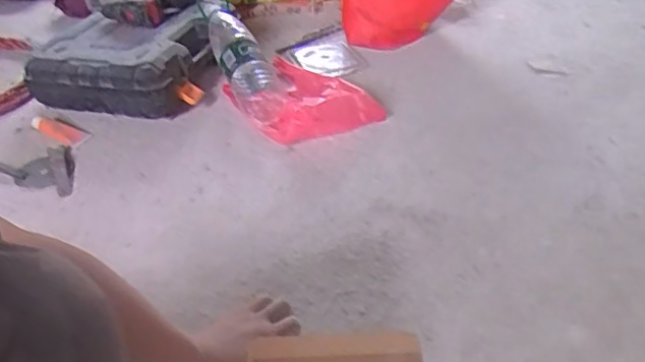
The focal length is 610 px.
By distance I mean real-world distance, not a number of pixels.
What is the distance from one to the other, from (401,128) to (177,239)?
1.514ft

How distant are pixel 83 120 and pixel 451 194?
743mm

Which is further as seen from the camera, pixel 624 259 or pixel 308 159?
pixel 308 159

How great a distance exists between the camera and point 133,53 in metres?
1.211

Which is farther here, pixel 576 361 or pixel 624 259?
pixel 624 259

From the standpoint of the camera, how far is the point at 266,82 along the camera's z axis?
1175 millimetres

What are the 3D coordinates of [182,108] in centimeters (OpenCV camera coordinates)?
(-28.2, -14.7, 122.1)

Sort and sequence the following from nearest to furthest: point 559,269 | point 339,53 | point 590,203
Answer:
point 559,269 < point 590,203 < point 339,53

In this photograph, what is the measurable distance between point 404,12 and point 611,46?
488 millimetres

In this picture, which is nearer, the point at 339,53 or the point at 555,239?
the point at 555,239

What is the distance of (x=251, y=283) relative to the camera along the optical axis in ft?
2.793

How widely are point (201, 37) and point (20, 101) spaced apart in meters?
0.402

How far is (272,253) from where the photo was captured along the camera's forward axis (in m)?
0.894

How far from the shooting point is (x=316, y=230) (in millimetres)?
923

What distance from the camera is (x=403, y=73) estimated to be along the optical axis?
4.377ft

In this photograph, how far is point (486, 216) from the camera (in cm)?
91.7

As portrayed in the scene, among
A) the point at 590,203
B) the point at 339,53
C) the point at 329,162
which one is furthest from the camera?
the point at 339,53

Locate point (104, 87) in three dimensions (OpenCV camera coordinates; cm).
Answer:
(-42.5, -18.1, 117.7)

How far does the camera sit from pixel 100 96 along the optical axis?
3.923 feet

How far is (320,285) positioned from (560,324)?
12.37 inches

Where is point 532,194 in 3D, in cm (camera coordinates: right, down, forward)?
(32.8, 2.1, 94.5)

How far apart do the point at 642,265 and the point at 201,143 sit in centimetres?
76.0

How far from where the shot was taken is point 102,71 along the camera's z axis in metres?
1.159
